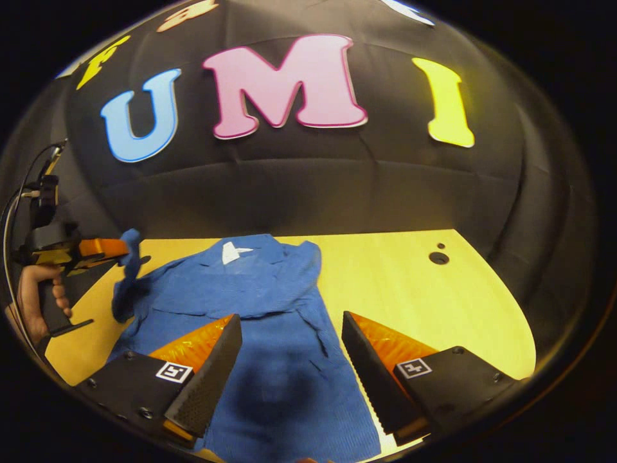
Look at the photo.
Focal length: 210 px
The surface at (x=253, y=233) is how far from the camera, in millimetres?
606 mm
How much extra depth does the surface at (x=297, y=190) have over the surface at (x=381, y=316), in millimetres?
214 mm
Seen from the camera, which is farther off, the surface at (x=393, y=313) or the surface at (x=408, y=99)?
The surface at (x=408, y=99)
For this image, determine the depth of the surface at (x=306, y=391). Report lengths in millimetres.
186 mm
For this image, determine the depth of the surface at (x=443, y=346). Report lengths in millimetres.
221 mm
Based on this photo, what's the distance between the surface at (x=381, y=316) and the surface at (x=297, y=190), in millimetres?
382 mm
